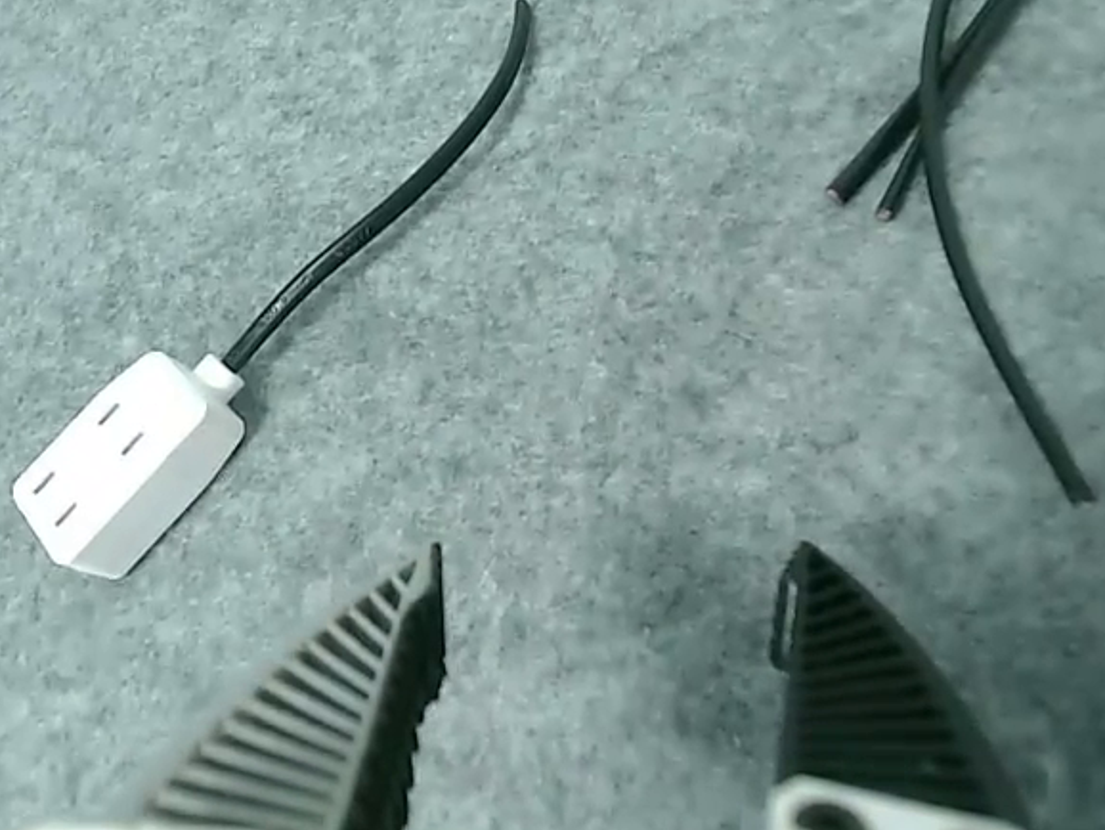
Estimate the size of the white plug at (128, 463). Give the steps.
Physical size ≈ 5.7 cm
Opposite edges: (47, 552), (221, 364)
Apparent size = √((221 − 47)² + (552 − 364)²) = 256 px
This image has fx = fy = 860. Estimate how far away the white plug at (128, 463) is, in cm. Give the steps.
Distance = focal length × physical size ÷ apparent size = 860 × 5.7 ÷ 256 = 19.1 cm
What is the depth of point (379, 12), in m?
0.247
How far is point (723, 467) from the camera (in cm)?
16.9
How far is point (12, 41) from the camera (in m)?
0.300
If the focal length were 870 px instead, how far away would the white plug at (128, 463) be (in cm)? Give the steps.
Distance = focal length × physical size ÷ apparent size = 870 × 5.7 ÷ 256 = 19.4 cm
